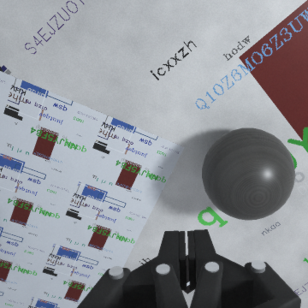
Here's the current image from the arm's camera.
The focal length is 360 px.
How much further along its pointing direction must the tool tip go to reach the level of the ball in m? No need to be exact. 0.09
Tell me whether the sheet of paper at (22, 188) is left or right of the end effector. left
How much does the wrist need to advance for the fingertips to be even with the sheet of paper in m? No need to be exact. 0.15
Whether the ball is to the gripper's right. yes
